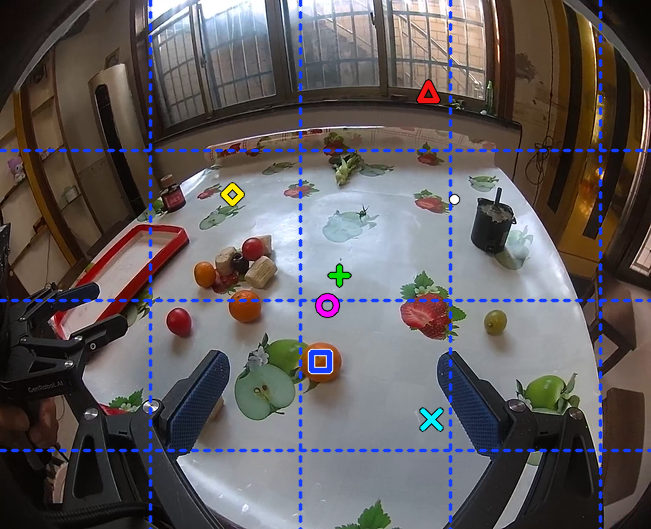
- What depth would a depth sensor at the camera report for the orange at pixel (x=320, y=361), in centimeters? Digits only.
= 20.1
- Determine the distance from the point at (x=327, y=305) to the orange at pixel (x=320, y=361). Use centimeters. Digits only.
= 8.8
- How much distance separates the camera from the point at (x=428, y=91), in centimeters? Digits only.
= 100.6
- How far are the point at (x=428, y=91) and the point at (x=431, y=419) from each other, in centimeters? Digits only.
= 149.2
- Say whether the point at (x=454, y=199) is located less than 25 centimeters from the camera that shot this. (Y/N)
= N.
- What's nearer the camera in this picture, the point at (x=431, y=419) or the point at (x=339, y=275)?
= point at (x=431, y=419)
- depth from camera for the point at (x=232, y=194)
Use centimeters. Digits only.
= 53.3
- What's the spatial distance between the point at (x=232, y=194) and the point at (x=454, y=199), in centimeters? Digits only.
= 49.1
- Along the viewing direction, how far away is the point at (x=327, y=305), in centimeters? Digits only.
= 27.9
